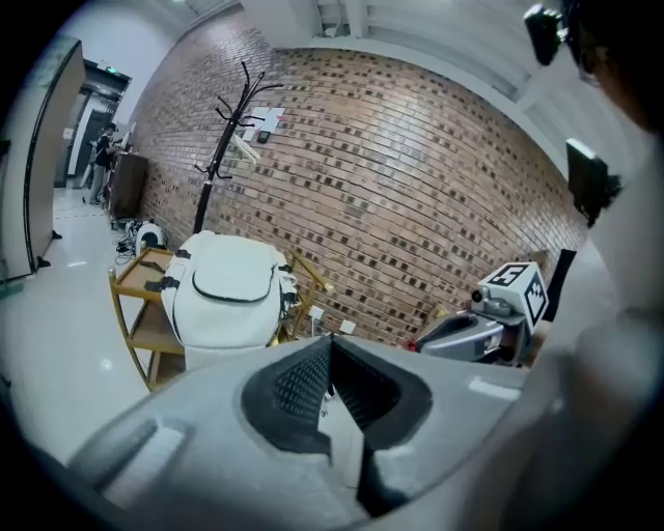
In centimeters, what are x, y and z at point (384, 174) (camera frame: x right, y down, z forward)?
(31.8, -52.9, 85.1)

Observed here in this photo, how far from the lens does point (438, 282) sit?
89.9 cm

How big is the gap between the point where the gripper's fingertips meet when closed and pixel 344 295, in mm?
927

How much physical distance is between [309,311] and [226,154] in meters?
1.43

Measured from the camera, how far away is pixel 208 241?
471 millimetres

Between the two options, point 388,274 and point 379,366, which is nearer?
point 379,366

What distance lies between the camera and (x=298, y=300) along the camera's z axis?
21.44 inches

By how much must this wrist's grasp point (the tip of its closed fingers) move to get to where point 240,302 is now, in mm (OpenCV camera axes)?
(-266, 61, 289)

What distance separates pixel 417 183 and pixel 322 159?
612mm

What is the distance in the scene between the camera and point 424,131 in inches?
29.40

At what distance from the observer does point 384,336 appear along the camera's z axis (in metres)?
1.02

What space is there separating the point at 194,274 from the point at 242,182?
0.95 metres

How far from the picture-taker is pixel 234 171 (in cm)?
100.5

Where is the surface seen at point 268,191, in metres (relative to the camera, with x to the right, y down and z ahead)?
(-0.439, -0.489, 0.987)

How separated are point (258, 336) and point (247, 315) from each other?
2.87 inches

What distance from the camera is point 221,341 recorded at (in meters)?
0.35

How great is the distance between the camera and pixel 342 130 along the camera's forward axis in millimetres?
837

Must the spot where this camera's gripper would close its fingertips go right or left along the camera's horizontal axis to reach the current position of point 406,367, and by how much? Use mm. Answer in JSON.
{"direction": "right", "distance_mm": 24}

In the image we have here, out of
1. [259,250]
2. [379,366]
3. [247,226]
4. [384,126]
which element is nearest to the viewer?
[379,366]

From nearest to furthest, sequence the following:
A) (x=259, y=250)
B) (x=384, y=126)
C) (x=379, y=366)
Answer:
(x=379, y=366), (x=259, y=250), (x=384, y=126)

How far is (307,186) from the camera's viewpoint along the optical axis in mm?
939

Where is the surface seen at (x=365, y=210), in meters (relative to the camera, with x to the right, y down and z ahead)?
(0.205, -0.313, 0.907)

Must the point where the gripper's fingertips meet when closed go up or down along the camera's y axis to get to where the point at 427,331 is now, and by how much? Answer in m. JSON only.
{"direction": "down", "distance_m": 0.037}

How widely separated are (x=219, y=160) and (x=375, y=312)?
134.9cm

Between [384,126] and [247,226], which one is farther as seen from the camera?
[247,226]

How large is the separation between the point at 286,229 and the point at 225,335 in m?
0.78
